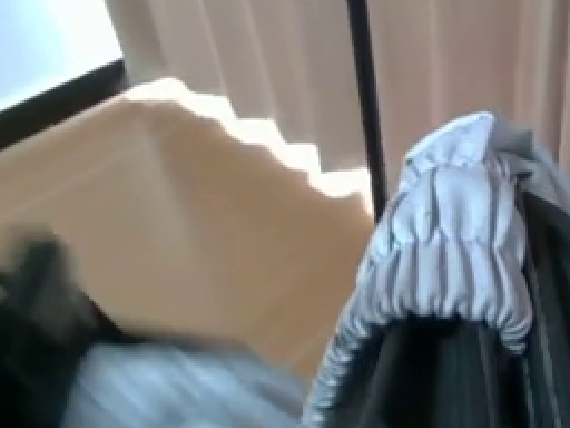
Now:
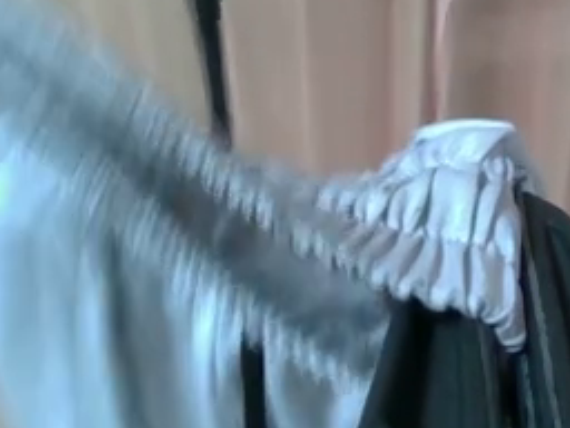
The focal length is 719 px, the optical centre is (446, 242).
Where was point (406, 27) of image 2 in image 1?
out of view
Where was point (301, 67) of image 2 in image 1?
out of view
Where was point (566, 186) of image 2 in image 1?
out of view
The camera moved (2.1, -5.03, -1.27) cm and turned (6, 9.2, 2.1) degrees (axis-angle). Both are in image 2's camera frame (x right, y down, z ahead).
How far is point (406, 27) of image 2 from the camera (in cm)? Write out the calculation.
In image 1: out of view, so can't triangulate
Estimated depth ~ 88.6 cm
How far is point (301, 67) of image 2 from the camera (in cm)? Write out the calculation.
In image 1: out of view, so can't triangulate
Estimated depth ~ 99.7 cm
